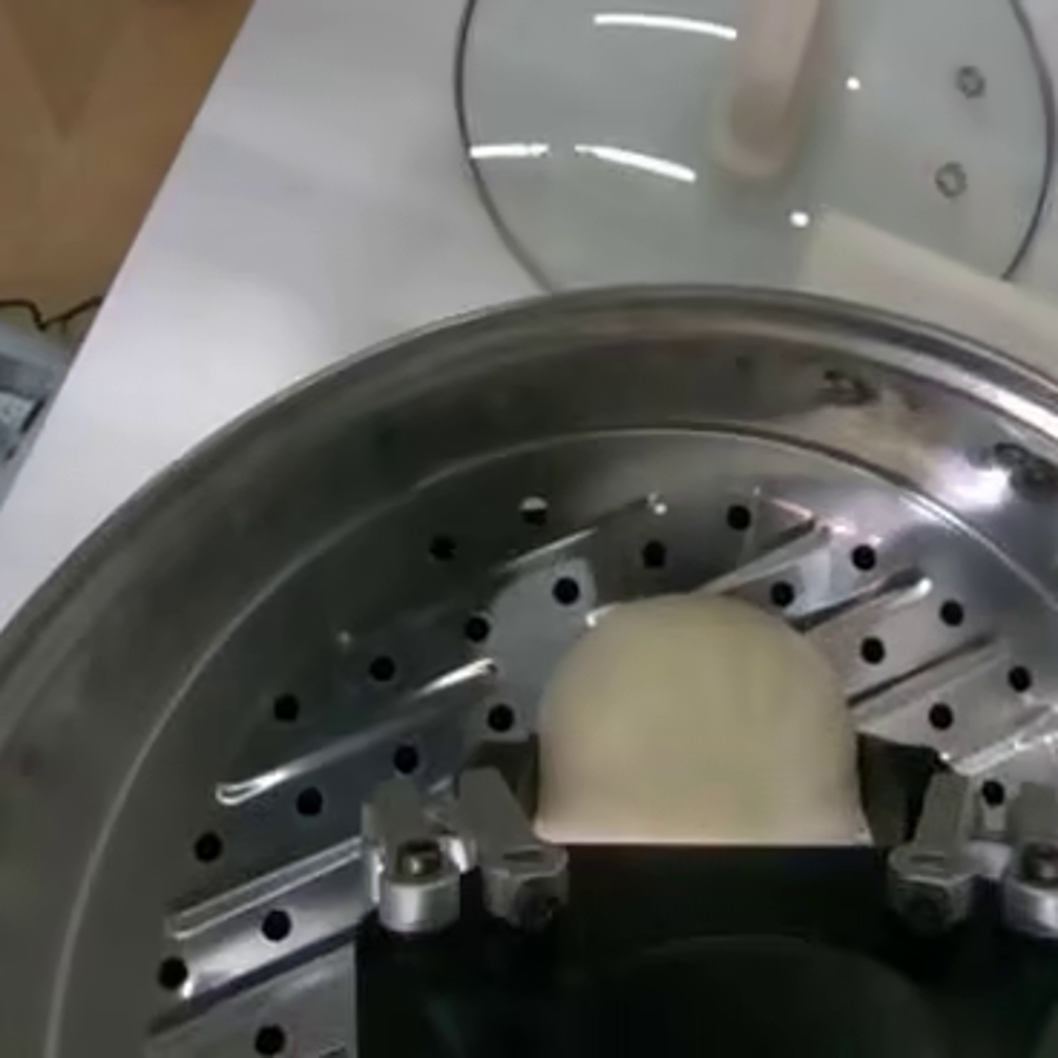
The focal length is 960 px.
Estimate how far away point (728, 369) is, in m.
0.21
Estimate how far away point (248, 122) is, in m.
0.42
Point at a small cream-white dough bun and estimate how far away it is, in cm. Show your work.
Pixel: (697, 731)
Endpoints: (539, 720), (849, 720)
Size in pixels = 849 − 539 = 310 px
Actual size ≈ 7.6 cm
Depth = focal length × actual size / size in pixels = 960 × 7.6 / 310 = 23.5 cm
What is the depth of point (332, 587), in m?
0.23
